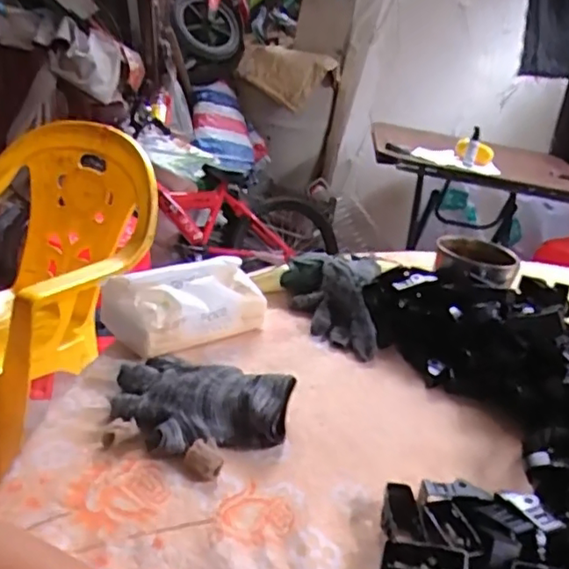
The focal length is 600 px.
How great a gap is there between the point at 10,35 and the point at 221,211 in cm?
100.2

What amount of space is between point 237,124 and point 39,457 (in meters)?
2.543

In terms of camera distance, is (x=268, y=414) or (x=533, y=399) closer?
(x=268, y=414)

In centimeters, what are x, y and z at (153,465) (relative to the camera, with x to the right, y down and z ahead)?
(-9.3, 12.8, 42.2)

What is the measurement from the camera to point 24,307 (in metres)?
1.005

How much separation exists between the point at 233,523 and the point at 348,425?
0.150m

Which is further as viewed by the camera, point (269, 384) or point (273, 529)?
point (269, 384)

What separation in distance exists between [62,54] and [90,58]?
0.318 ft

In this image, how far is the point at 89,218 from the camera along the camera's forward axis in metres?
1.388

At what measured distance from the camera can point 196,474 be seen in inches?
16.36

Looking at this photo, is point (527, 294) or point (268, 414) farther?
point (527, 294)

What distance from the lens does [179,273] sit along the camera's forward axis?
0.580m

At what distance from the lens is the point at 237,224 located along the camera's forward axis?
2.427m

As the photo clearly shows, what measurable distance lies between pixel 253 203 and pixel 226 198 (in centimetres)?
27.3

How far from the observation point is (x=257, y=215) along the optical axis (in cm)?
245.0

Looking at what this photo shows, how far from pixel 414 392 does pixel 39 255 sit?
3.846ft

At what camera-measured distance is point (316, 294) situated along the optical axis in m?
0.683

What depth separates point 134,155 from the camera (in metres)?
1.251

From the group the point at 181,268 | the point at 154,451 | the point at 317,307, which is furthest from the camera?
the point at 317,307

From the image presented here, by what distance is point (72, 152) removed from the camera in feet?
4.363

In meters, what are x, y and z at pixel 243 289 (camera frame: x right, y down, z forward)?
(-0.042, 0.005, 0.612)

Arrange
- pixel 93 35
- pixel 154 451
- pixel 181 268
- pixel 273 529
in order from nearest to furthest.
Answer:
1. pixel 273 529
2. pixel 154 451
3. pixel 181 268
4. pixel 93 35

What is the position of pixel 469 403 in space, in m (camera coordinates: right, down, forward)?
(0.171, 0.110, 0.554)
